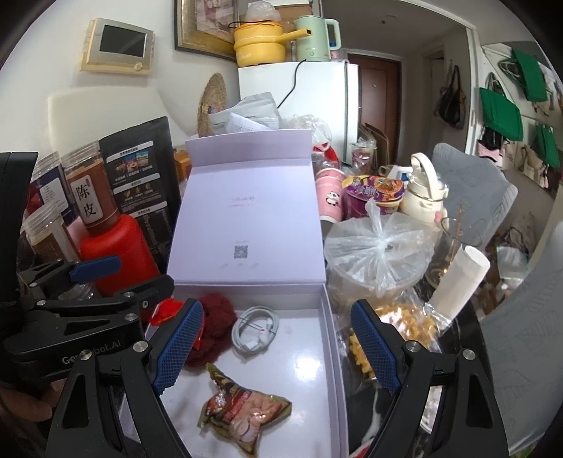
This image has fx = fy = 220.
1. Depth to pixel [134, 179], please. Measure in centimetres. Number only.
28
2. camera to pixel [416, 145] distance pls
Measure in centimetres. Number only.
242
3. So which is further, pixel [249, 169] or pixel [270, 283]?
pixel [249, 169]
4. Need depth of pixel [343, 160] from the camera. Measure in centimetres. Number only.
87
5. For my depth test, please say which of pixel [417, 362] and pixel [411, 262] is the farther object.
pixel [411, 262]
